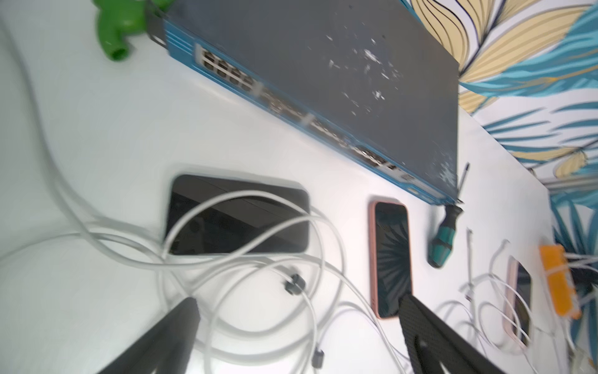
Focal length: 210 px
| the spot at column 439, row 65 camera range | 39.4 centimetres |
| the spot at column 354, row 256 camera range | 28.1 centimetres |
| measured distance the spot at column 418, row 84 to the spot at column 108, row 307 | 46.8 centimetres |
